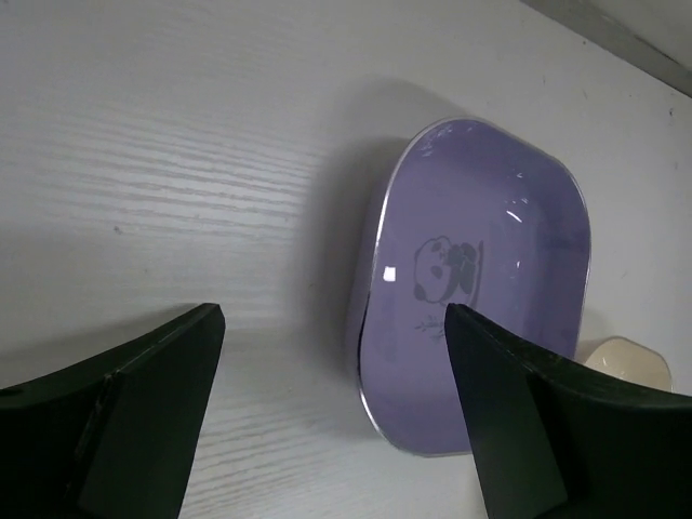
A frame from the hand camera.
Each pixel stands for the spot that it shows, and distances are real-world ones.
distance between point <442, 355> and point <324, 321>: 6.9 centimetres.
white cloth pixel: White cloth not found.
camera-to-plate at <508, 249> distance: 23.0 centimetres.
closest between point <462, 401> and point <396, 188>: Point <462, 401>.
